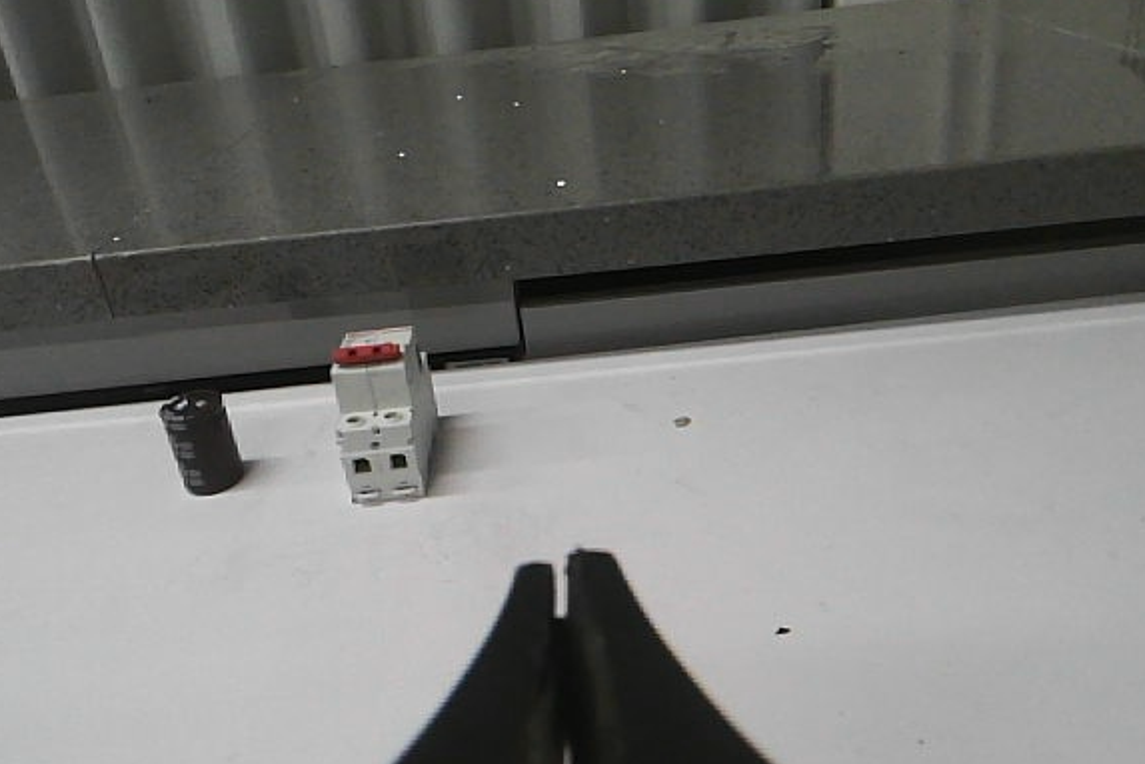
Taking its longest dimension, the black cylinder seen at column 196, row 423 measures about 5.2 cm.
The black cylinder seen at column 196, row 423 sits 48.2 cm from the camera.
